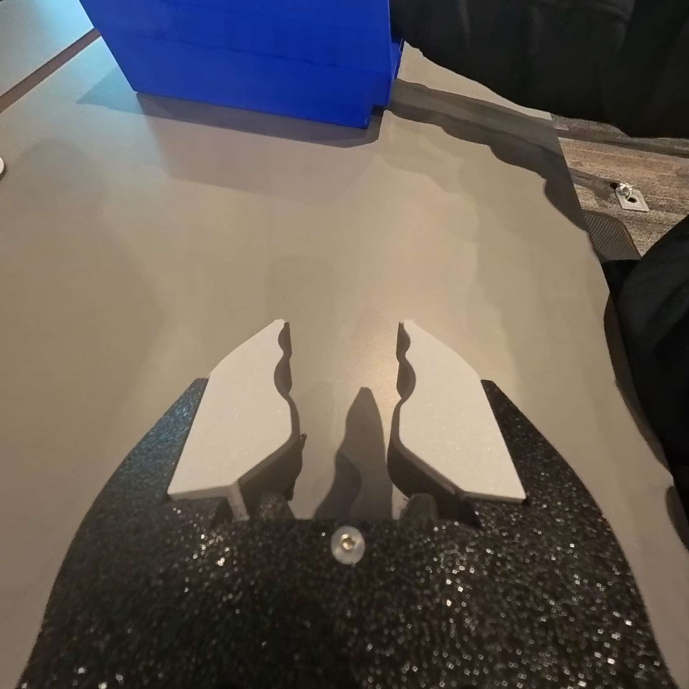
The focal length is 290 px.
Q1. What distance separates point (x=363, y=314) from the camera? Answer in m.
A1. 0.208 metres.

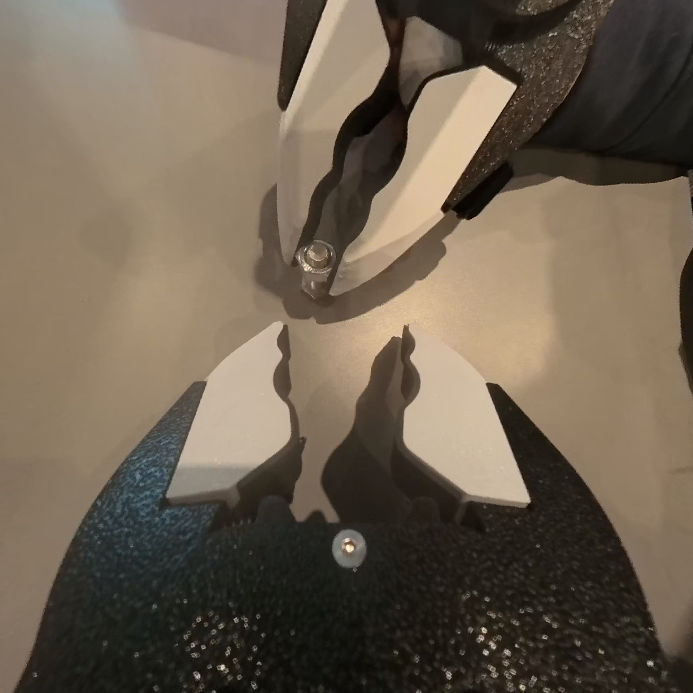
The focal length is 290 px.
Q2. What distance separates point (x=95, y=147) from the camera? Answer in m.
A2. 0.163 metres.

